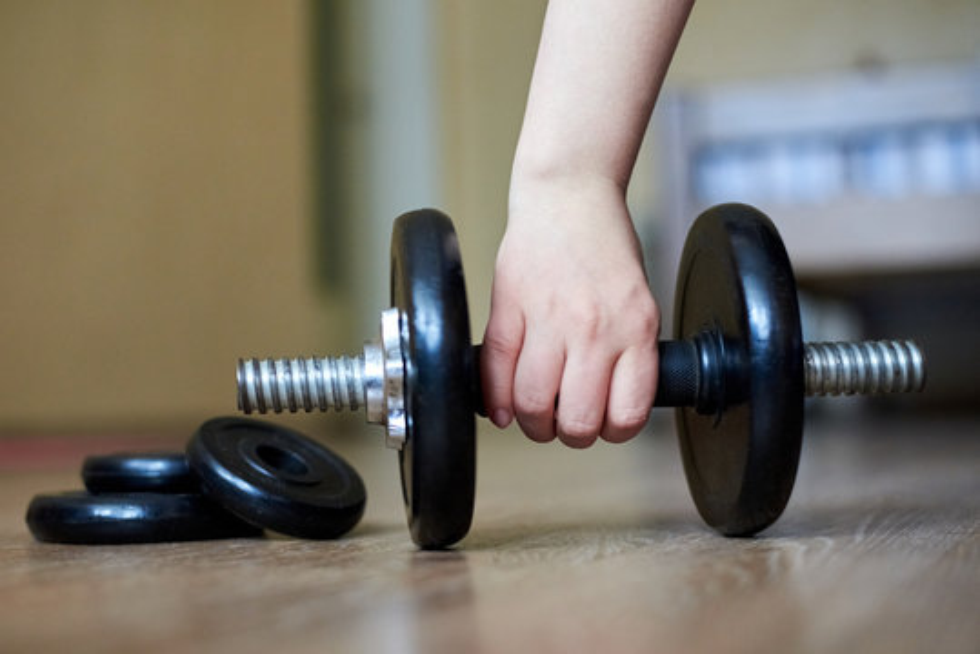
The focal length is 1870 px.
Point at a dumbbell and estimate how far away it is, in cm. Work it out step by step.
Location: (700, 373)
Edges: (242, 384), (924, 362)
Apparent size = √((924 - 242)² + (384 - 362)²) = 682 px
Actual size ≈ 34.7 cm
Depth = focal length × actual size / apparent size = 1870 × 34.7 / 682 = 95.1 cm
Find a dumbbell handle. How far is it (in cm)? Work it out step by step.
Location: (675, 376)
Edges: (239, 387), (920, 366)
Apparent size = √((920 - 239)² + (387 - 366)²) = 681 px
Actual size ≈ 36.7 cm
Depth = focal length × actual size / apparent size = 1870 × 36.7 / 681 = 100.8 cm
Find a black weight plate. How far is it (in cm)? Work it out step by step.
Location: (435, 380)
Edges: (424, 209), (442, 547)
Apparent size = √((442 - 424)² + (547 - 209)²) = 338 px
Actual size ≈ 16.6 cm
Depth = focal length × actual size / apparent size = 1870 × 16.6 / 338 = 91.8 cm
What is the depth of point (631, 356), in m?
0.966
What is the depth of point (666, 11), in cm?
101.6
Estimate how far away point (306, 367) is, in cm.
101.2
